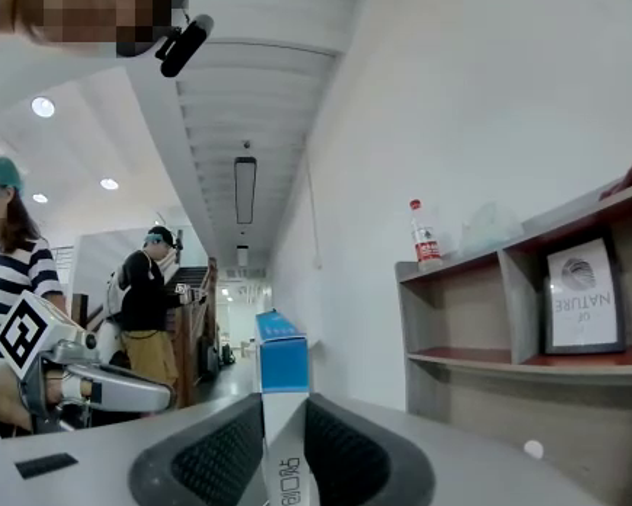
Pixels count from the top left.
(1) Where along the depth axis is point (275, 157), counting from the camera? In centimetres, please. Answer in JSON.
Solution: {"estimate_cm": 254.6}
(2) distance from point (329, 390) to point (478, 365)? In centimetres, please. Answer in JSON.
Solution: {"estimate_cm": 136.4}
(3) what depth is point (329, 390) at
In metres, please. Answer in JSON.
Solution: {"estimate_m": 1.453}
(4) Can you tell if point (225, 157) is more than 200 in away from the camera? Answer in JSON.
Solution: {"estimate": false}
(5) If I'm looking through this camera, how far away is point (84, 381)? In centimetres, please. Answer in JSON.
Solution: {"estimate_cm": 10.3}
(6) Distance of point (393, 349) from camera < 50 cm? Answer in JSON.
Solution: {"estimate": false}
